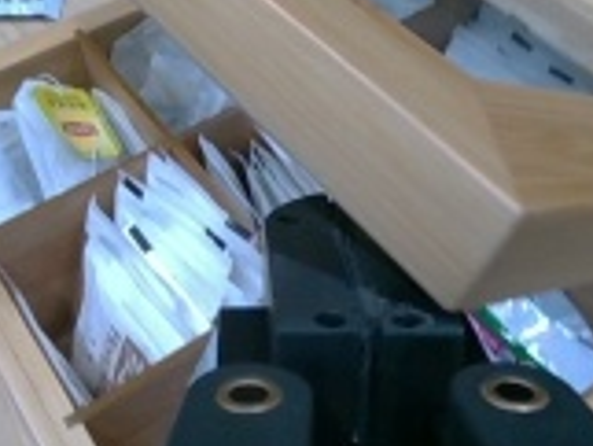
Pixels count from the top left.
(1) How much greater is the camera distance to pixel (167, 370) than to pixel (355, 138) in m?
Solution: about 0.120 m
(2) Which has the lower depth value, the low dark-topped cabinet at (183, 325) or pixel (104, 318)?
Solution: low dark-topped cabinet not visible
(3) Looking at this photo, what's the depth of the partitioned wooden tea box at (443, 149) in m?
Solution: about 0.078 m
